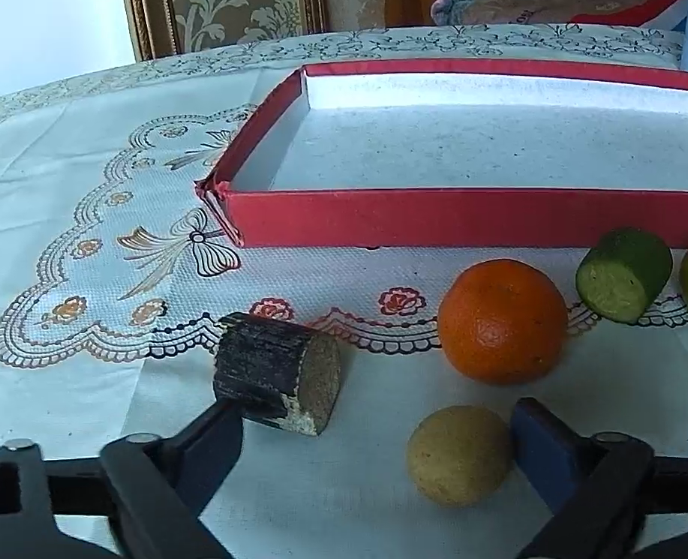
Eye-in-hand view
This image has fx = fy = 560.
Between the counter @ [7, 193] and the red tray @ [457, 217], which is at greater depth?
That would be the counter.
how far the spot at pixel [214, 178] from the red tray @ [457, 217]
Approximately 11.1cm.
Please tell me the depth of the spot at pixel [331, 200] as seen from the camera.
It's about 23.1cm away.
